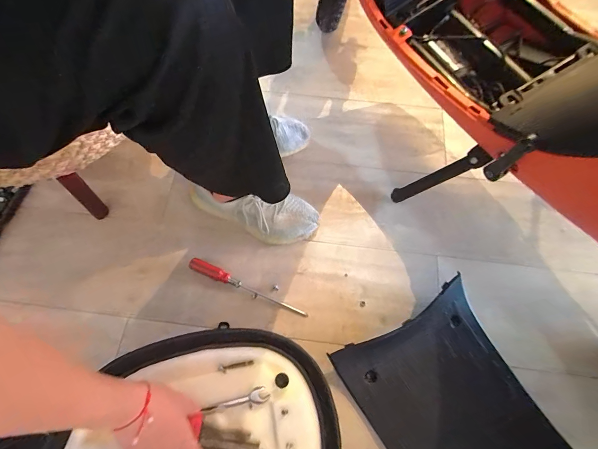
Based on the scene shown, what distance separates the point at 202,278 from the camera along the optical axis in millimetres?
636

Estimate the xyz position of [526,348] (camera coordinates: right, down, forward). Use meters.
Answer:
(0.422, 0.230, 0.571)

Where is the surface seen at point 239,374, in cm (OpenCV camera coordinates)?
(-9.6, 24.0, 49.3)

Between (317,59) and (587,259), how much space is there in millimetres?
789

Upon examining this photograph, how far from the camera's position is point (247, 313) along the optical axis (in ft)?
2.007

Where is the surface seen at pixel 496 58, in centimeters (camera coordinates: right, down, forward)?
(34.3, -28.8, 53.4)

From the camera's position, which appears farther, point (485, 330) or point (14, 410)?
point (485, 330)

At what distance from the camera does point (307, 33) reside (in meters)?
0.875

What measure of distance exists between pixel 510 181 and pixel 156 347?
80.0 centimetres

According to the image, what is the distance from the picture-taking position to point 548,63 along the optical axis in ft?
1.818

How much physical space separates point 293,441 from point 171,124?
506 millimetres

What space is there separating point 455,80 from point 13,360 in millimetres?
661

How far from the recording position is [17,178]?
468 millimetres

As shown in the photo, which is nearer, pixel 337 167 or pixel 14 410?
pixel 14 410

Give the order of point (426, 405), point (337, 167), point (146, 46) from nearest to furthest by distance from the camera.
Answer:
point (146, 46) → point (426, 405) → point (337, 167)

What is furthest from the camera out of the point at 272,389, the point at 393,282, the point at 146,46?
the point at 393,282

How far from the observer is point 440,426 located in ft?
1.731

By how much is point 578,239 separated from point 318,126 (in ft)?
2.040

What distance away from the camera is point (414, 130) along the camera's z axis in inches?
30.34

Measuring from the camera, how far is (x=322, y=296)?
2.031 feet

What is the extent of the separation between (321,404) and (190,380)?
0.688ft

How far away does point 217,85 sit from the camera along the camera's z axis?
18.19 inches
